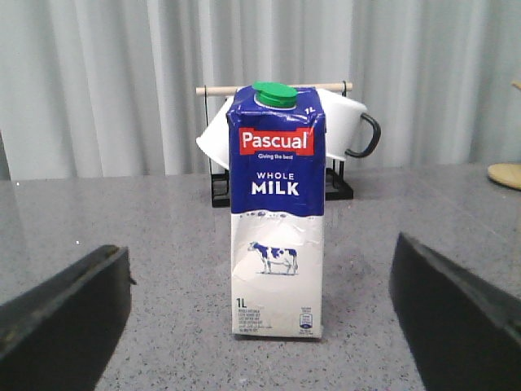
1. How broad is the Pascual milk carton in inches? Tell me briefly.
My estimate is 2.7 inches.
2. What is the depth value of the Pascual milk carton in inches? Tell me briefly.
It's roughly 11.9 inches from the lens.
3. How long is the Pascual milk carton at its longest point in inches? Tell me briefly.
Roughly 8.0 inches.
